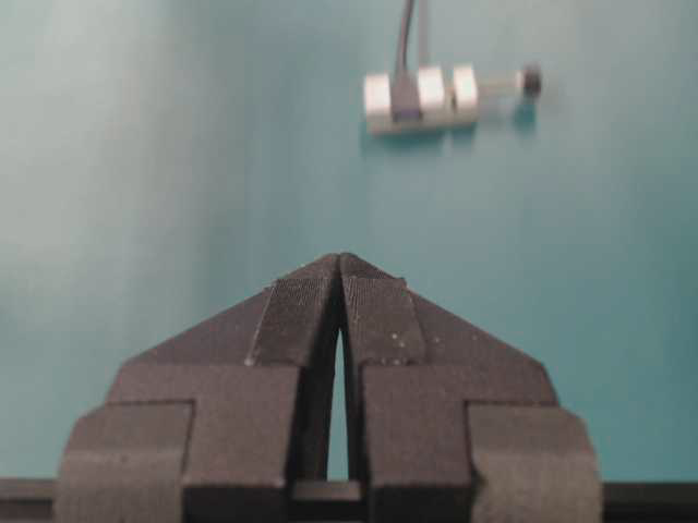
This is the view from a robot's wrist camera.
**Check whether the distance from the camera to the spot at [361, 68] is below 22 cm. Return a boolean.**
false

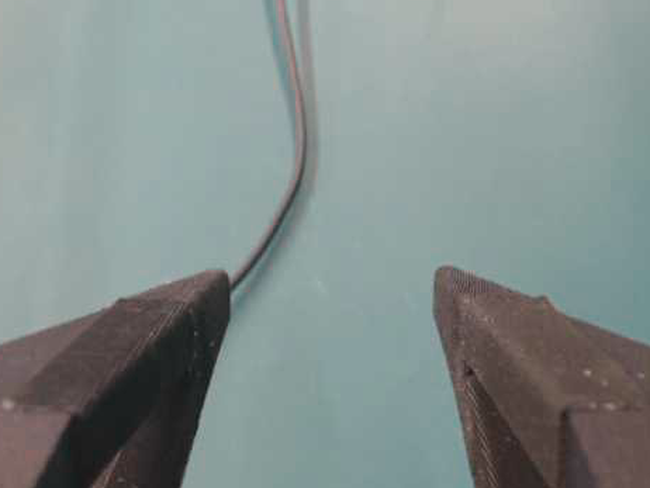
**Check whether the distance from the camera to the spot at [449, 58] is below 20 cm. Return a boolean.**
false

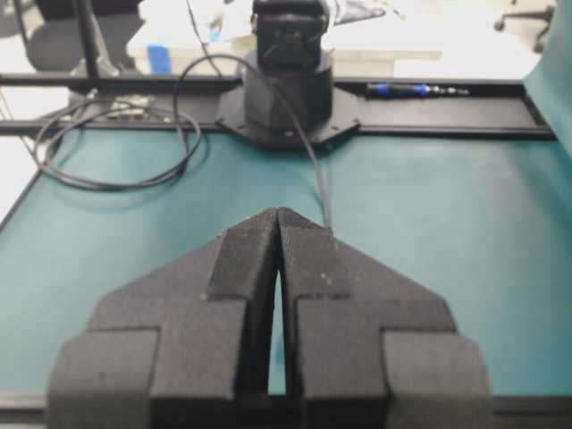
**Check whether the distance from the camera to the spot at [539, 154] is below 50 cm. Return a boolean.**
false

